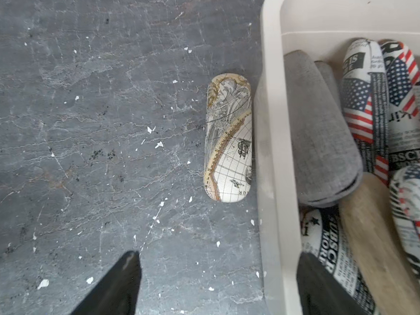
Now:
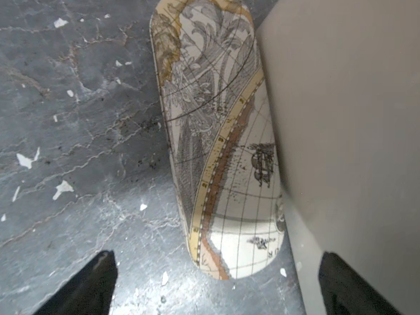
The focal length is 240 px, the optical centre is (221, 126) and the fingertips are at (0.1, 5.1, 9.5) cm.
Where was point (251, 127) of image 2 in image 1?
[240, 131]
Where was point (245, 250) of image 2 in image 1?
[228, 184]
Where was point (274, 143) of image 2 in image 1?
[250, 141]
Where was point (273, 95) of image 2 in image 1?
[254, 122]
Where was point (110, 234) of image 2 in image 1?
[172, 169]
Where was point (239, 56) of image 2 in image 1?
[240, 102]
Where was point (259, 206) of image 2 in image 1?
[237, 165]
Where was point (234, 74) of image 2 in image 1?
[236, 108]
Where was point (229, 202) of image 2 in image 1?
[224, 160]
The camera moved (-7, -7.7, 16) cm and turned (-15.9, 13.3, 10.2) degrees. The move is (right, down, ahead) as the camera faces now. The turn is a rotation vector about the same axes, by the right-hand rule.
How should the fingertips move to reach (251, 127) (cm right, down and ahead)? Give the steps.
Match in image 1: (240, 131)
Lens distortion: small
Without the rotation = (240, 131) rotated by (15.9, -13.3, -10.2) degrees = (178, 64)
Parallax in x = 178 - 251 = -73 px
Pixels from centre = 178 - 221 = -43 px
Depth = (focal length · move right - pixels from centre · move ahead) / parallax = (240 · (-7) - (-43) · 16) / (-73) = (-1680 - (-688)) / (-73) = -992 / (-73) = 13.6 cm
Right of the camera = (x - centre x) · depth / focal length = (251 - 221) · 13.6 / 240 = 1.7 cm
Down from the camera = (y - centre y) · depth / focal length = (127 - 126) · 13.6 / 240 = 0.1 cm
From the fingertips = (right, down, depth) - fingertips = (1.7, 0.1, 13.6) - (0.1, 5.1, 9.5) = (1.6, -5.0, 4.1) cm
Between the fingers? no
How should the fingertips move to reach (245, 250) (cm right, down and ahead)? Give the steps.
Match in image 1: (228, 184)
Lens distortion: small
Without the rotation = (228, 184) rotated by (15.9, -13.3, -10.2) degrees = (176, 120)
Parallax in y = 120 - 250 = -130 px
Pixels from centre = 120 - 126 = -6 px
Depth = (focal length · move down - pixels from centre · move ahead) / parallax = (240 · (-7.7) - (-6) · 16) / (-130) = (-1848 - (-96)) / (-130) = -1752 / (-130) = 13.5 cm
Right of the camera ≈ 1.3 cm
Down from the camera ≈ 6.5 cm
From the fingertips = (right, down, depth) - fingertips = (1.3, 6.5, 13.5) - (0.1, 5.1, 9.5) = (1.2, 1.4, 4.0) cm
Between the fingers? no
